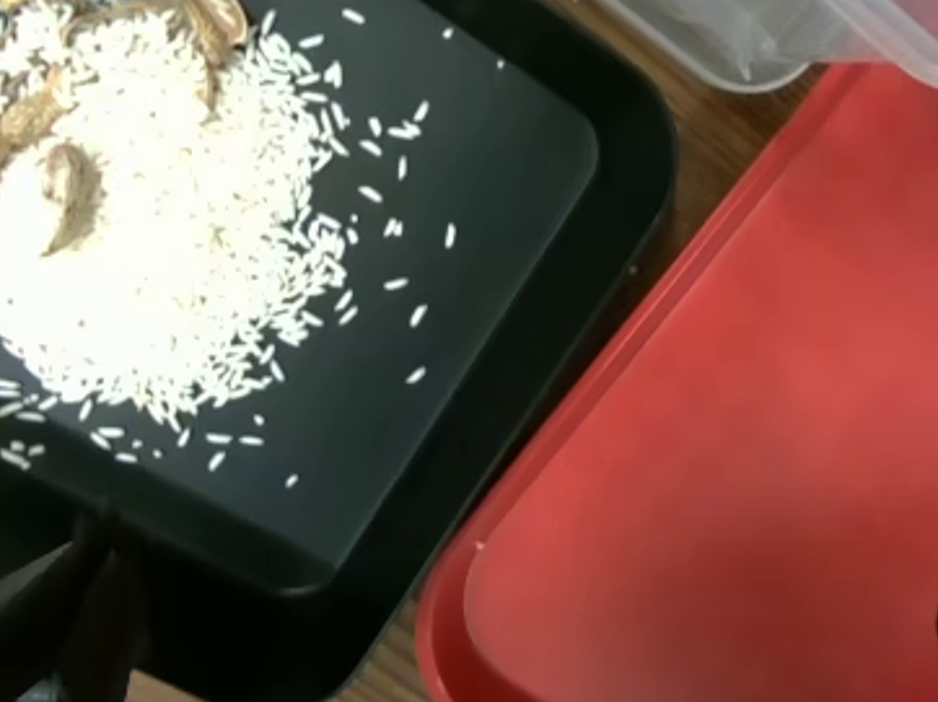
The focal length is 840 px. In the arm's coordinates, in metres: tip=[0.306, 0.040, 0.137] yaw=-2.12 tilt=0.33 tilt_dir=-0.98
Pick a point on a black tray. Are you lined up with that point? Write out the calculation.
Black tray: at (283, 566)
Where the gripper would land: (465, 323)
Gap right in the image ≈ -0.054 m
Gap up in the image ≈ -0.071 m
Image right, in the arm's axes = (cos(yaw), sin(yaw)) = (cos(-2.12), sin(-2.12)) = (-0.522, -0.853)
Image up, in the arm's axes = (-sin(yaw), cos(yaw)) = (0.853, -0.522)
Move = gap right × image right + gap up × image up = -0.054 × (-0.522, -0.853) + (-0.071) × (0.853, -0.522) = (-0.032, 0.083) m
New position = tip + move = (0.306, 0.040) + (-0.032, 0.083) = (0.274, 0.123) m
Distance to move = √((-0.032)² + 0.083²) = 0.089 m
Lined up (within 0.02 m)? 0.089 ≥ 0.02, so no
